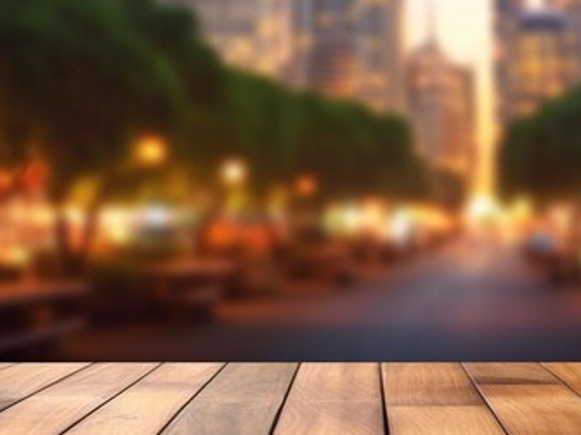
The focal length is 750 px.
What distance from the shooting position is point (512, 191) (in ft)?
137

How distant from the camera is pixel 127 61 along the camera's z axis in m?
14.6

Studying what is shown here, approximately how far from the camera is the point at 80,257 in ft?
54.0

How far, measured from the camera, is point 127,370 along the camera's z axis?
4.03 meters

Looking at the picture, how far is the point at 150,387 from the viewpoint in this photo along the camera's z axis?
351cm

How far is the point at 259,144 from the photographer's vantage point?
90.8 ft

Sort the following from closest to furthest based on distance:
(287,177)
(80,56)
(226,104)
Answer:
(80,56) < (226,104) < (287,177)

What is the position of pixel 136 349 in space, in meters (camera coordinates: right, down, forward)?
(-2.11, 1.81, 10.57)

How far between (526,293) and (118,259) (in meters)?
9.96

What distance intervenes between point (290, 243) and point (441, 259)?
17.5 meters

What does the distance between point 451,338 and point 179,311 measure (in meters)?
5.62

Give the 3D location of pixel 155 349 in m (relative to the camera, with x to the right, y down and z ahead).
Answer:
(-1.85, 1.82, 10.55)

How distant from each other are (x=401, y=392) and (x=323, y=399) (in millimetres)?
358

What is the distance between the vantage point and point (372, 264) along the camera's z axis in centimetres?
3532

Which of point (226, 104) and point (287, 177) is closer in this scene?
point (226, 104)

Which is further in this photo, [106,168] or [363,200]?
[363,200]

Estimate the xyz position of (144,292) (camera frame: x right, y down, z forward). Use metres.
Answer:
(-2.73, 1.41, 14.54)

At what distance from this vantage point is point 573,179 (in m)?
34.2

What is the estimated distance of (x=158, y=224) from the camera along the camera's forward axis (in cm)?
5543

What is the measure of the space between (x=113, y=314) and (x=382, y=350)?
624 centimetres

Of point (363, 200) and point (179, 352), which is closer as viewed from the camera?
point (179, 352)

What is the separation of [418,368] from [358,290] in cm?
1690

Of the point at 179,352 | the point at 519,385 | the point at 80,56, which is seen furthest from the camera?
the point at 80,56
